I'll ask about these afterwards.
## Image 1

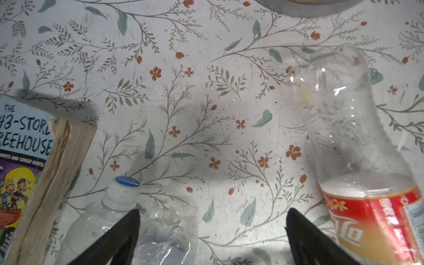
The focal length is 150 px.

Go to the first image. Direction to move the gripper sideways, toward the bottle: right.
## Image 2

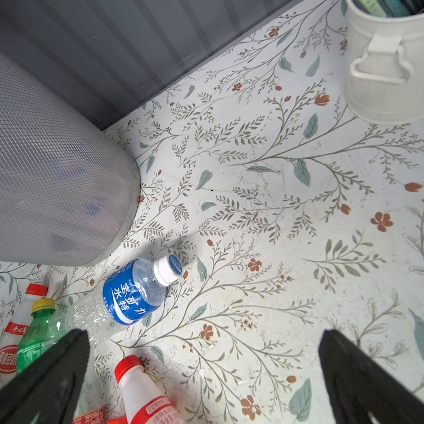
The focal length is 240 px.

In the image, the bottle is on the left.
